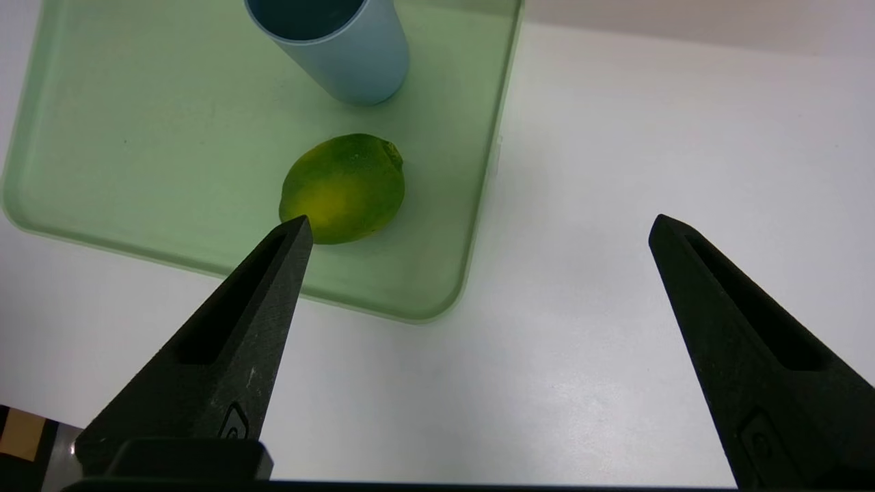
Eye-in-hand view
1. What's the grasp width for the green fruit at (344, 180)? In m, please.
It measures about 0.076 m.
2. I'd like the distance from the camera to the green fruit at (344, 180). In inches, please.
Its depth is about 10.4 in.
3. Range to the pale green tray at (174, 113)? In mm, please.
The camera is 348 mm from the pale green tray at (174, 113).
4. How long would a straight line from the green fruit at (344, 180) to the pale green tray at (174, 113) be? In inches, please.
About 7.4 in apart.
